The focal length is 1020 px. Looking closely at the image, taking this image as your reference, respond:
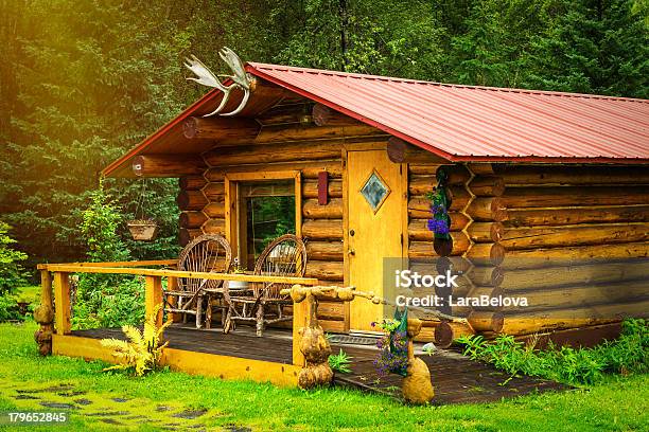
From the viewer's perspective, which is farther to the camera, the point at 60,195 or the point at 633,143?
the point at 60,195

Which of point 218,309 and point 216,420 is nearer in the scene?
point 216,420

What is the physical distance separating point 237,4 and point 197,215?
19.5m

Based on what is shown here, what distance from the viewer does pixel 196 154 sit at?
607 inches

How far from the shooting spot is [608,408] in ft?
32.3

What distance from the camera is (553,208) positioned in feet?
42.3

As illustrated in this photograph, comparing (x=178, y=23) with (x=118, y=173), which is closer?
(x=118, y=173)

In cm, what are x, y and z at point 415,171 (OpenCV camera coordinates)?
(111, -55, 1243)

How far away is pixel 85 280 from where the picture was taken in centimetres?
1733

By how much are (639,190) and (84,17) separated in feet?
49.4

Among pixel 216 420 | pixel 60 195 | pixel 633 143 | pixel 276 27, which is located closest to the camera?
pixel 216 420

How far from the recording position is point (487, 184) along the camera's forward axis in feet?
38.7

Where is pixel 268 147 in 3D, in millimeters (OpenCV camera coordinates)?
(-783, -962, 14312)

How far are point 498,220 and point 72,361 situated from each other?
5747mm

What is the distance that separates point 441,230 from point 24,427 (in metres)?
5.08

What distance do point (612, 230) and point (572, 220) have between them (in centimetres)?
101

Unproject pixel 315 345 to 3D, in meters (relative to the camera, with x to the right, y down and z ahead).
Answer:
(-0.09, 1.32, 10.37)

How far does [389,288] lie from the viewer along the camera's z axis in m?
12.6

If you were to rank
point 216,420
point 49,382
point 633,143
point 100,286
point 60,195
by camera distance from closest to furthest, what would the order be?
point 216,420 → point 49,382 → point 633,143 → point 100,286 → point 60,195

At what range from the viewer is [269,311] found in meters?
14.0

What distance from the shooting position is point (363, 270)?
13.0m

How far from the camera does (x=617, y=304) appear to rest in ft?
46.0

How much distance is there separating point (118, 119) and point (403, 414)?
17.4m
